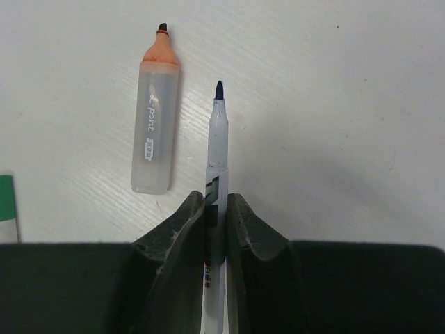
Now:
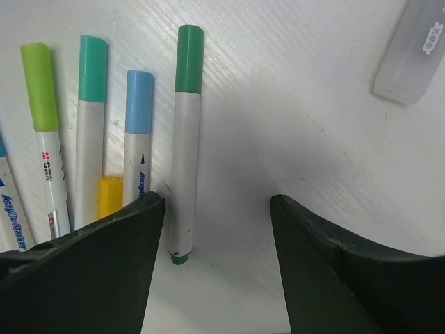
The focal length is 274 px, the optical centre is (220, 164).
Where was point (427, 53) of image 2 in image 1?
[149, 159]
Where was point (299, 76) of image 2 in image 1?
[81, 190]
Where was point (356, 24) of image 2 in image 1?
[110, 145]
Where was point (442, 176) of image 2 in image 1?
hidden
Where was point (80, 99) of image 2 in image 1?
out of view
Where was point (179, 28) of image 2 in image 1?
out of view
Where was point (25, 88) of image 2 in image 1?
out of view
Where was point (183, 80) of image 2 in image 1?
out of view
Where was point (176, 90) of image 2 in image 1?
out of view
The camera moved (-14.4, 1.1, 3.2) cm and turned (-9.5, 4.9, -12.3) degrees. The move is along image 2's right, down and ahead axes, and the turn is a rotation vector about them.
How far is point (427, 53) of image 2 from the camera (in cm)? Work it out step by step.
Match in image 1: (149, 159)
Lens distortion: small
With the camera's turn undone = (149, 159) rotated by (9.5, -4.9, 12.3) degrees = (129, 94)
Shift in x = 129 - 427 = -298 px
Pixels from centre = 129 - 220 = -91 px
Depth = (focal length * move right - pixels from centre * move ahead) / shift = (274 * (-14.4) - (-91) * 3.2) / (-298) = (-3945.6 - (-291.2)) / (-298) = -3654.4 / (-298) = 12.3 cm
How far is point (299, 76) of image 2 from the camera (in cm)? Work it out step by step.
Match in image 1: (81, 190)
Lens distortion: small
With the camera's turn undone = (81, 190) rotated by (9.5, -4.9, 12.3) degrees = (52, 110)
Shift in x = 52 - 299 = -247 px
Pixels from centre = 52 - 220 = -168 px
Depth = (focal length * move right - pixels from centre * move ahead) / shift = (274 * (-14.4) - (-168) * 3.2) / (-247) = (-3945.6 - (-537.6)) / (-247) = -3408 / (-247) = 13.8 cm
